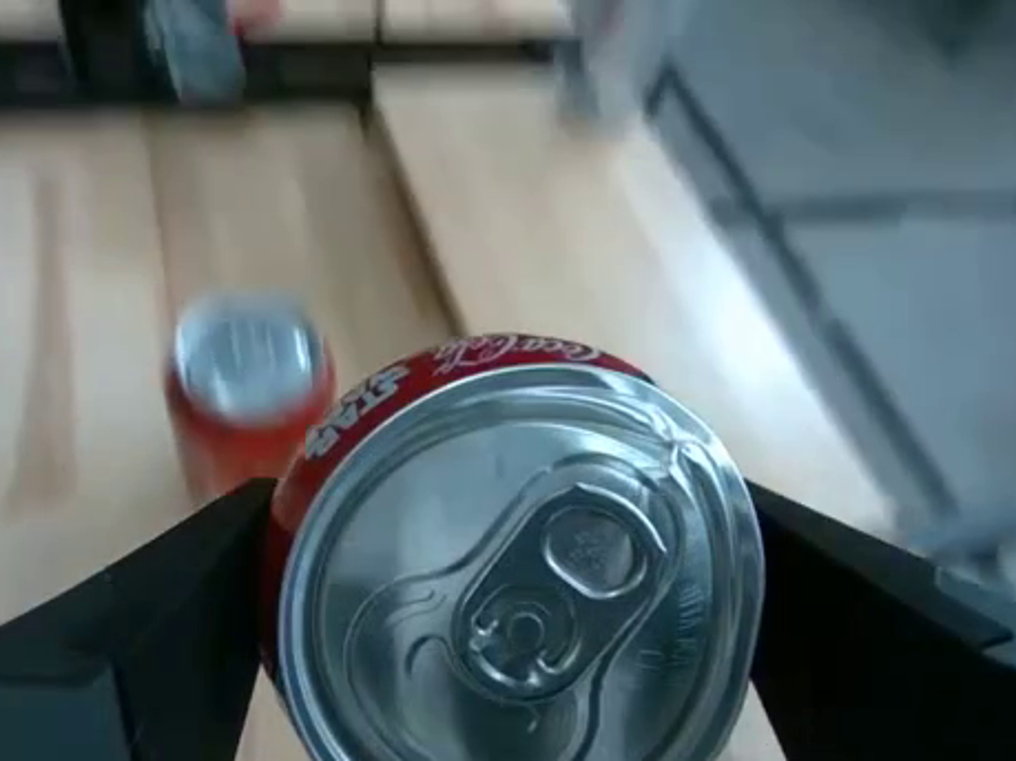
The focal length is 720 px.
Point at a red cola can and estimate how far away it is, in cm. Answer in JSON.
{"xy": [253, 368], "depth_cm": 26.4}
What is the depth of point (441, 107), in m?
0.492
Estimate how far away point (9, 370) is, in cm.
37.6
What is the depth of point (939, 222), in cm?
206.9
